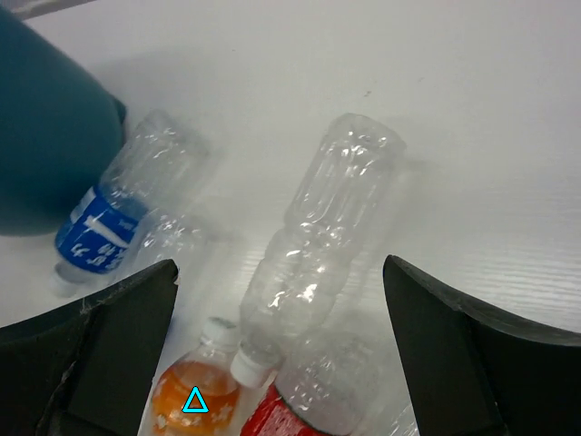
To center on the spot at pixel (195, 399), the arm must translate left.
